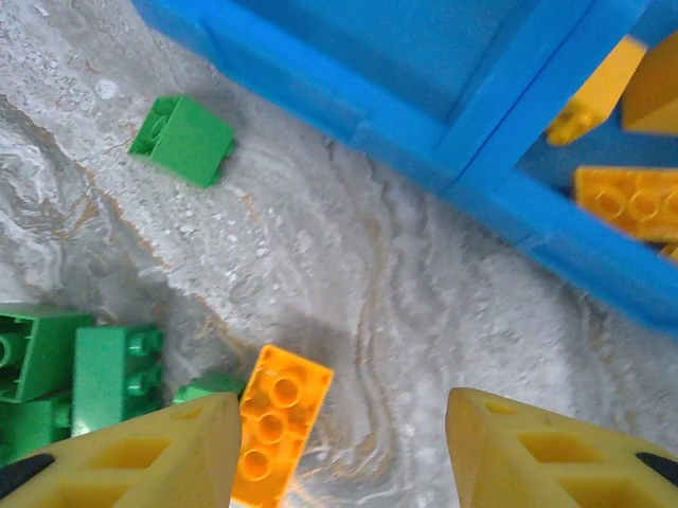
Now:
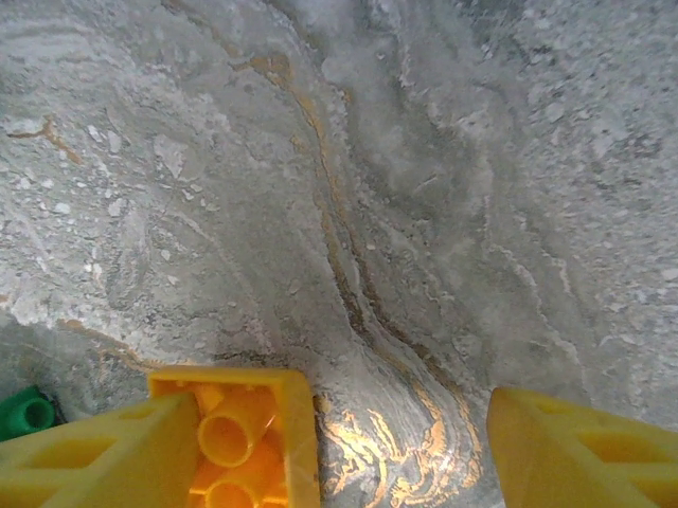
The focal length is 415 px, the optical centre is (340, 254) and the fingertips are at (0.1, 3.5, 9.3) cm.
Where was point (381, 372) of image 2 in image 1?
[358, 394]
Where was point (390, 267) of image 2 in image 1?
[385, 342]
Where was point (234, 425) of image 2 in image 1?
[292, 386]
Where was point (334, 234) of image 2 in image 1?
[365, 315]
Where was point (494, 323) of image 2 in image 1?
[421, 390]
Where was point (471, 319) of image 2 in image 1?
[411, 384]
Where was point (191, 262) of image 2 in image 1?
[286, 296]
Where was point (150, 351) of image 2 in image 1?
[238, 333]
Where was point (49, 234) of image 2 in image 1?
[216, 247]
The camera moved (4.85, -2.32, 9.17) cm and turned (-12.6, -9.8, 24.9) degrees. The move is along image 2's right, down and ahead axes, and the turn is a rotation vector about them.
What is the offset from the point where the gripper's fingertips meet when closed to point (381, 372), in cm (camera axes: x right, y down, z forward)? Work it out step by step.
Same point in image 1: (358, 394)
Lens distortion: small
Without the rotation = (358, 394) rotated by (12.6, 9.8, -24.9) degrees = (464, 268)
Disparity in y = 268 − 372 = -104 px
Pixels from centre = 268 − 254 = 14 px
Depth = (focal length × move down − pixels from centre × move ahead) ÷ disparity = (415 × (-2.32) − 14 × 9.17) ÷ (-104) = (-962.8 − 128.38) ÷ (-104) = -1091.18 ÷ (-104) = 10.5 cm
Right of the camera = (x − centre x) × depth ÷ focal length = (381 − 340) × 10.5 ÷ 415 = 1.0 cm
Down from the camera = (y − centre y) × depth ÷ focal length = (372 − 254) × 10.5 ÷ 415 = 3.0 cm
Offset = (right, down, depth) − fingertips = (1.0, 3.0, 10.5) − (0.1, 3.5, 9.3) = (0.9, -0.5, 1.2) cm
Would the fingertips close on that exact spot? maybe
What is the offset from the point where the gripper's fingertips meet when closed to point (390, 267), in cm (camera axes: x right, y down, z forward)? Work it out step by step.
Same point in image 1: (385, 342)
Lens distortion: small
Without the rotation = (385, 342) rotated by (12.6, 9.8, -24.9) degrees = (470, 211)
Disparity in x = 470 − 390 = 80 px
Pixels from centre = 470 − 340 = 130 px
Depth = (focal length × move right − pixels from centre × move ahead) ÷ disparity = (415 × 4.85 − 130 × 9.17) ÷ 80 = (2012.75 − 1192.1) ÷ 80 = 820.65 ÷ 80 = 10.3 cm
Right of the camera = (x − centre x) × depth ÷ focal length = (390 − 340) × 10.3 ÷ 415 = 1.2 cm
Down from the camera = (y − centre y) × depth ÷ focal length = (267 − 254) × 10.3 ÷ 415 = 0.3 cm
Offset = (right, down, depth) − fingertips = (1.2, 0.3, 10.3) − (0.1, 3.5, 9.3) = (1.1, -3.2, 1.0) cm
Would the fingertips close on that exact spot? no
